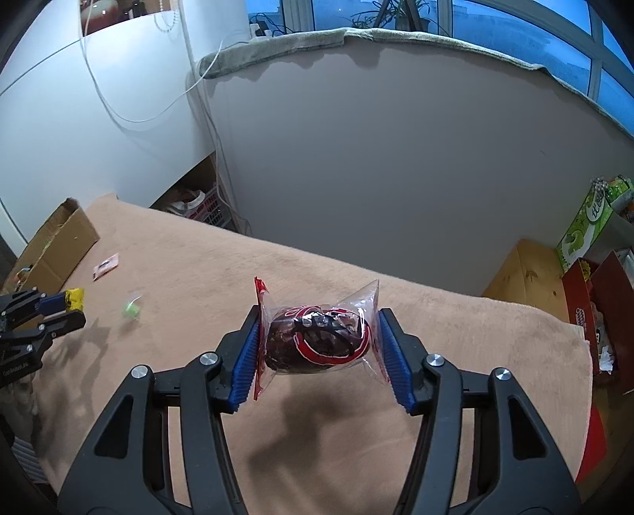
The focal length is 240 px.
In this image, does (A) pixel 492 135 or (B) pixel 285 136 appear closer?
(A) pixel 492 135

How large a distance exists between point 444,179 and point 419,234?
19.4 cm

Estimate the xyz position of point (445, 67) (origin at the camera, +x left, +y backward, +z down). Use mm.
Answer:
(-242, -322, -350)

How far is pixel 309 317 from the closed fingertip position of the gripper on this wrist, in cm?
3.2

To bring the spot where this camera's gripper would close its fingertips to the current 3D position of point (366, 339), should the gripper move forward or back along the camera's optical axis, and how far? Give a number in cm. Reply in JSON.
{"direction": "back", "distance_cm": 3.2}

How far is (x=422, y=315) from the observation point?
0.158 meters

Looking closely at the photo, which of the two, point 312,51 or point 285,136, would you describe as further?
point 285,136

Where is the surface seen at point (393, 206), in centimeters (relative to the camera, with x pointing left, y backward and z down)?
(-19.8, -62.0, -11.8)

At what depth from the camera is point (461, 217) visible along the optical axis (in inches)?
21.62

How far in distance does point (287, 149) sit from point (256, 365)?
2.025 feet

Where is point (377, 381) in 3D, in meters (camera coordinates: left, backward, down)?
(-0.036, -0.131, 0.079)

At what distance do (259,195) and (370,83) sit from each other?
0.514 meters

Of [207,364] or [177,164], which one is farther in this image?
[177,164]

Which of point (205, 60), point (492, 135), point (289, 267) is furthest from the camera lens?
point (205, 60)

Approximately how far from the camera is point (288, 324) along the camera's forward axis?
0.320 feet

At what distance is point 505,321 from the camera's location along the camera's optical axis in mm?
141

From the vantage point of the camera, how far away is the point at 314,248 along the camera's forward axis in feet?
2.917

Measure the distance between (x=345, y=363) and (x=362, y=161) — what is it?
54.5 centimetres

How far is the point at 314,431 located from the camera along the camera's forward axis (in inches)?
4.53

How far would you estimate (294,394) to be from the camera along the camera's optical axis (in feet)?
0.432

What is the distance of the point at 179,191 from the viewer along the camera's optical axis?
77.8 cm

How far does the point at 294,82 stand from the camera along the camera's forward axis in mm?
466

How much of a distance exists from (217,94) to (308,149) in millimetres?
322

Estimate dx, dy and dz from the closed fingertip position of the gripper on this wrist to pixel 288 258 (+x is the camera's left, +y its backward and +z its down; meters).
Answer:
(0.026, -0.074, -0.030)

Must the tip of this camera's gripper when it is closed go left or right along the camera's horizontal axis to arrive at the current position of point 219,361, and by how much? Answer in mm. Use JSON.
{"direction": "left", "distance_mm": 35}

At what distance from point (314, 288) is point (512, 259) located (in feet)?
2.128

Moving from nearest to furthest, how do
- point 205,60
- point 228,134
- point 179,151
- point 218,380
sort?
point 218,380 < point 205,60 < point 179,151 < point 228,134
